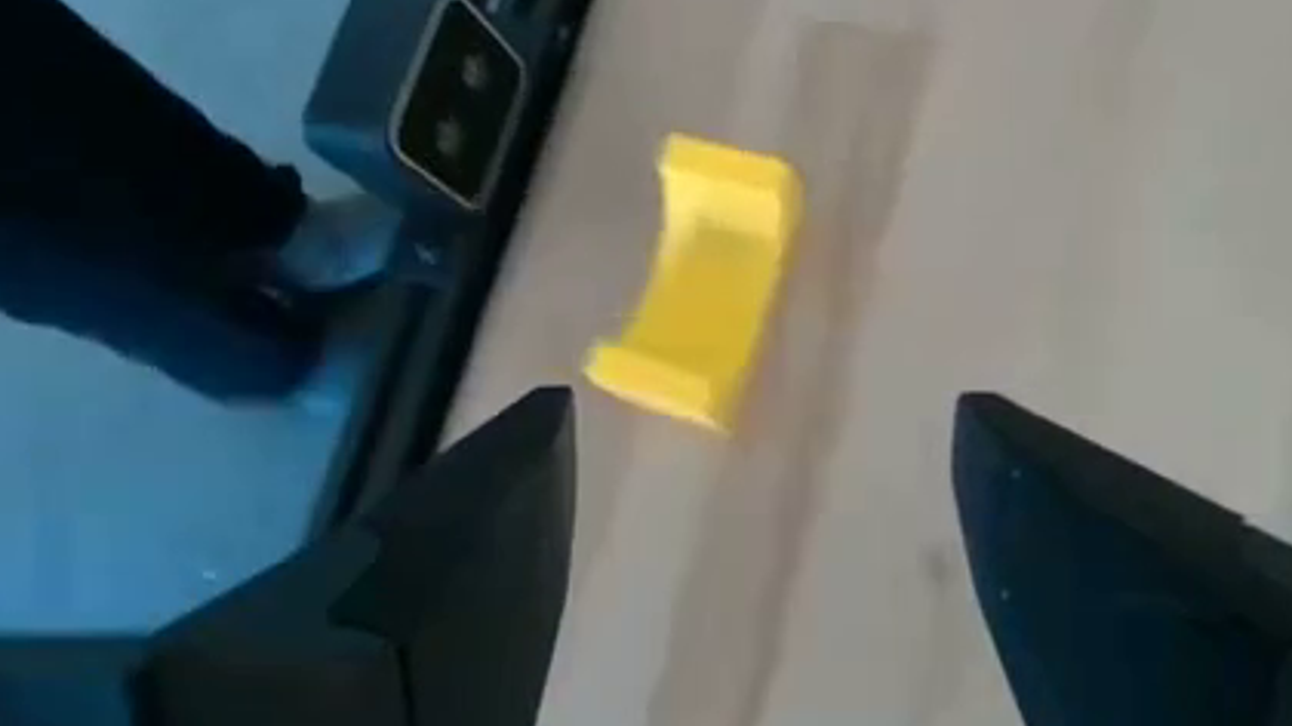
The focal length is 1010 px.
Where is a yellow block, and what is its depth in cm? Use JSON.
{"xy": [675, 367], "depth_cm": 21.7}
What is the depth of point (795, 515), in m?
0.23
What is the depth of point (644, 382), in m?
0.22
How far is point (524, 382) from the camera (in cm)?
25.8
